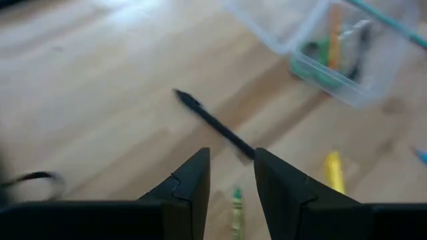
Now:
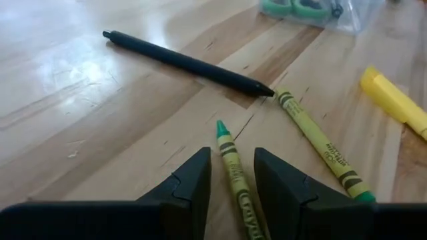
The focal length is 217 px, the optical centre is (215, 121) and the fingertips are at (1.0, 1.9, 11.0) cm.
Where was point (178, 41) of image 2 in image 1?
[217, 98]
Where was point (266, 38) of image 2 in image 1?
[285, 100]
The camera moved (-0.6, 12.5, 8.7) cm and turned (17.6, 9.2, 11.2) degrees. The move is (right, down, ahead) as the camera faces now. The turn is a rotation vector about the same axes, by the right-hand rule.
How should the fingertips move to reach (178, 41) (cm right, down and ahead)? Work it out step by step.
Same point in image 1: (217, 98)
Lens distortion: small
With the camera's turn undone = (217, 98) rotated by (-17.6, -9.2, -11.2) degrees = (184, 169)
Parallax in y = 169 - 41 = 128 px
Pixels from centre = 169 - 121 = 48 px
Depth = (focal length × move down - pixels from centre × move ahead) / parallax = (217 × 12.5 - 48 × 8.7) / 128 = (2712.5 - 417.6) / 128 = 2294.9 / 128 = 17.9 cm
Right of the camera = (x - centre x) × depth / focal length = (178 - 215) × 17.9 / 217 = -3.1 cm
Down from the camera = (y - centre y) × depth / focal length = (41 - 121) × 17.9 / 217 = -6.6 cm
From the fingertips = (right, down, depth) - fingertips = (-3.1, -6.6, 17.9) - (1.0, 1.9, 11.0) = (-4.1, -8.5, 6.9) cm
Would closing now pinch that exact spot? no
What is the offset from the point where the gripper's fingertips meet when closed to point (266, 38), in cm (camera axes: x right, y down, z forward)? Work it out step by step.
Same point in image 1: (285, 100)
Lens distortion: small
With the camera's turn undone = (285, 100) rotated by (-17.6, -9.2, -11.2) degrees = (250, 157)
Parallax in y = 157 - 38 = 119 px
Pixels from centre = 157 - 121 = 36 px
Depth = (focal length × move down - pixels from centre × move ahead) / parallax = (217 × 12.5 - 36 × 8.7) / 119 = (2712.5 - 313.2) / 119 = 2399.3 / 119 = 20.2 cm
Right of the camera ≈ 4.8 cm
Down from the camera ≈ -7.9 cm
From the fingertips = (right, down, depth) - fingertips = (4.8, -7.9, 20.2) - (1.0, 1.9, 11.0) = (3.8, -9.8, 9.2) cm
Would closing now pinch that exact spot? no
